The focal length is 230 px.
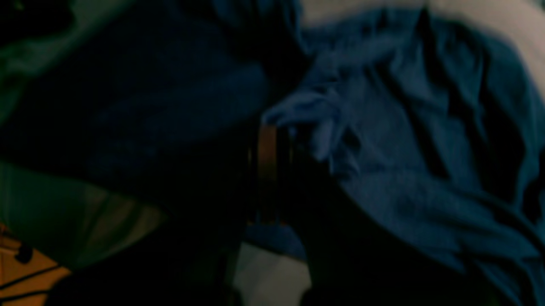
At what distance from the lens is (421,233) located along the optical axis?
0.721 feet

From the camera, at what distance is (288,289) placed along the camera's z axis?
0.215m

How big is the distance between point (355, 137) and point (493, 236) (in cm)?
15.7

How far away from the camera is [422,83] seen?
0.854 ft

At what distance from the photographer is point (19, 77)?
0.861 feet

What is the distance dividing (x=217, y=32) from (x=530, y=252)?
398 mm

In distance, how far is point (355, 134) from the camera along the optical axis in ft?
0.823

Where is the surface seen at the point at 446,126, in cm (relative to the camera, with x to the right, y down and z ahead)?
(18.7, -2.9, 25.0)

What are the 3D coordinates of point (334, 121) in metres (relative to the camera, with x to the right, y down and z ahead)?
(0.065, -0.034, 0.249)

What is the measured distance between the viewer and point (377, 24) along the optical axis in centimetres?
28.2

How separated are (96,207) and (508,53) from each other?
0.466m

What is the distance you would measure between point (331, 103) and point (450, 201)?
0.152 metres

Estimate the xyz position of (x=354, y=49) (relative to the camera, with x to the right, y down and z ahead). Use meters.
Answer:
(0.093, -0.120, 0.268)

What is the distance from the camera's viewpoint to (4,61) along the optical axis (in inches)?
10.52

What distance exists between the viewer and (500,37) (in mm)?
282

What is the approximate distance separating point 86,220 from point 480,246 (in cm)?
37.9

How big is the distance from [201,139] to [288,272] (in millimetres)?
159

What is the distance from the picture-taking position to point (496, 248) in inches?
8.47
